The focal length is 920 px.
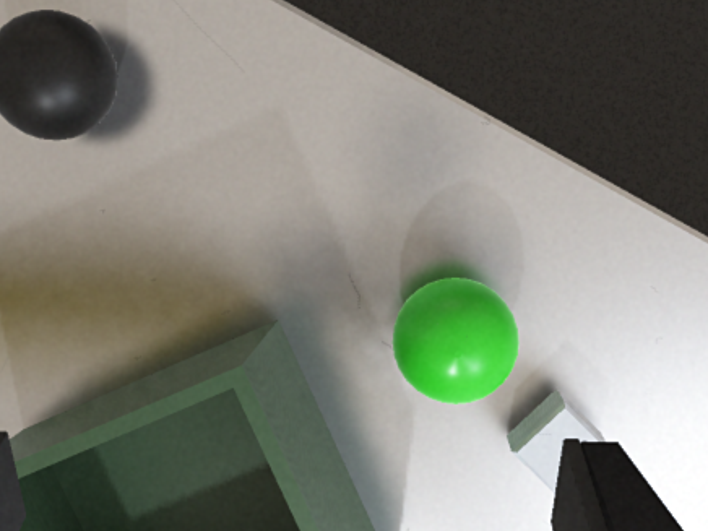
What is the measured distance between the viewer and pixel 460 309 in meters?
0.275

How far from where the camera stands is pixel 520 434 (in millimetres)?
304

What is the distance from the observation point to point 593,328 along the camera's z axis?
309 mm

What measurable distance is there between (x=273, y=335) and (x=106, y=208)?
0.241ft

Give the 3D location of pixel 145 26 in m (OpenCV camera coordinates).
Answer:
(-0.069, -0.079, 0.306)

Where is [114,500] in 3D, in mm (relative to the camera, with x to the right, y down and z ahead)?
(-85, 83, 325)

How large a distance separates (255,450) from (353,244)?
79mm

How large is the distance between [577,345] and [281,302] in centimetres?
10.1

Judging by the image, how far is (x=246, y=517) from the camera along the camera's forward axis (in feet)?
1.057

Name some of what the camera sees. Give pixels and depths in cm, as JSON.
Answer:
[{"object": "ball", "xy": [455, 340], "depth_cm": 27.2}, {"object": "block", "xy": [548, 436], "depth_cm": 29.5}]

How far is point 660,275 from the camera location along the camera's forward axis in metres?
0.305

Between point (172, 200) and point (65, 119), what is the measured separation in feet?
0.156

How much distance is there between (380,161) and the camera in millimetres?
306

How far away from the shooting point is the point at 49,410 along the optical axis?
325 mm

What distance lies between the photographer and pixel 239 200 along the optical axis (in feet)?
1.021
